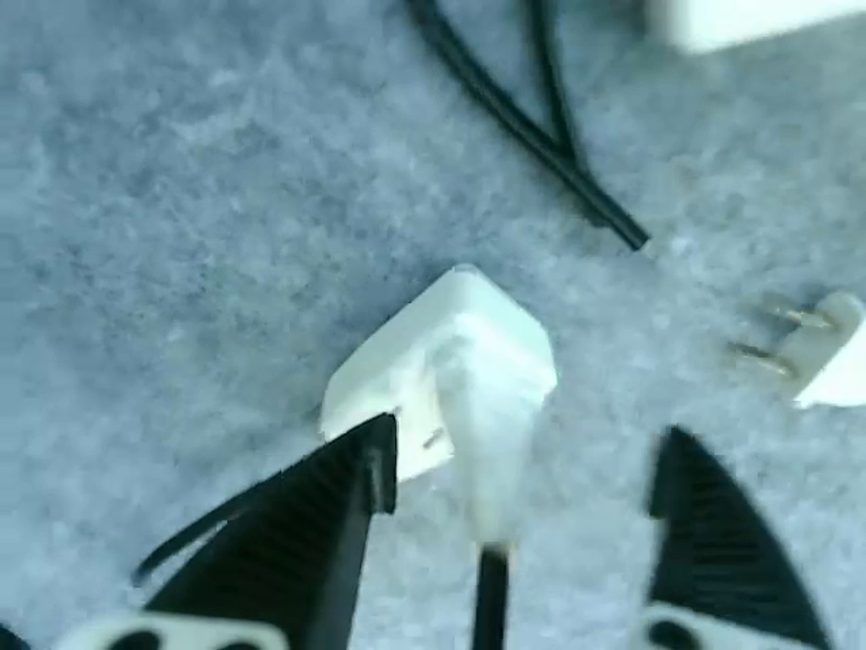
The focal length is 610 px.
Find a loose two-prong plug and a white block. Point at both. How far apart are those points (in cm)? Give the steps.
Loose two-prong plug: at (812, 344), depth ~ 12.3 cm
White block: at (406, 366), depth ~ 12.1 cm
Gap in the image plane ~ 8.2 cm
Depth gap = 12.3 - 12.1 = 0.2 cm
Straight-line distance = sqrt(gap in the image plane**2 + depth gap**2) = sqrt(8.2**2 + 0.2**2) = 8.2 cm
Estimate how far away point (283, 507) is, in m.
0.098
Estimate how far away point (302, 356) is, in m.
0.145
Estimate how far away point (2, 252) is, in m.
0.136
